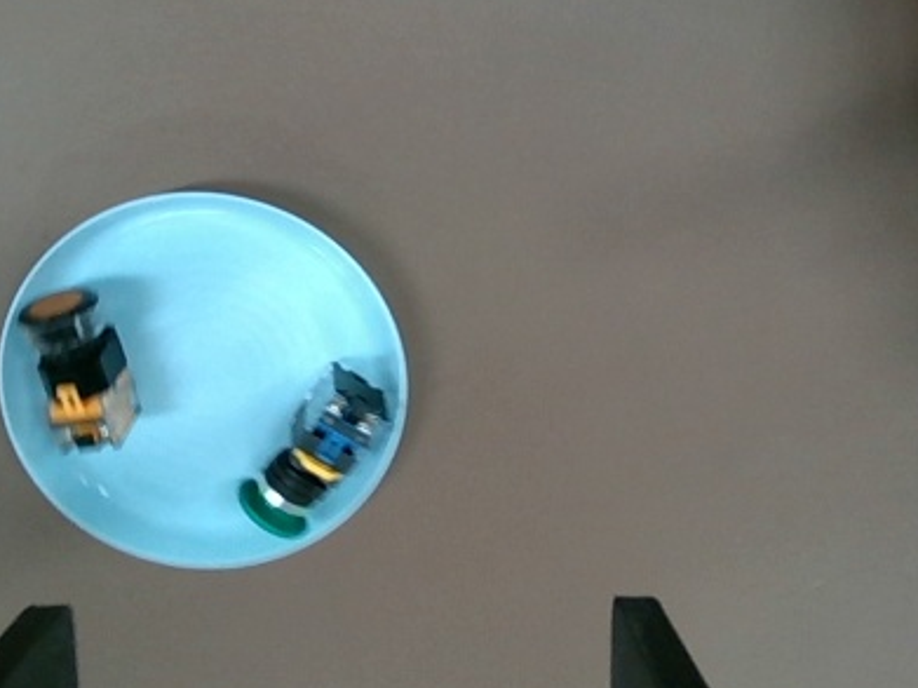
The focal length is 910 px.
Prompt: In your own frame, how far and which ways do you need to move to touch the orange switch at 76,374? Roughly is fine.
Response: Left by 133 mm, up by 0 mm, forward by 229 mm.

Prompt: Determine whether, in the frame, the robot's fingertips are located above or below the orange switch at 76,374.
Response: Below.

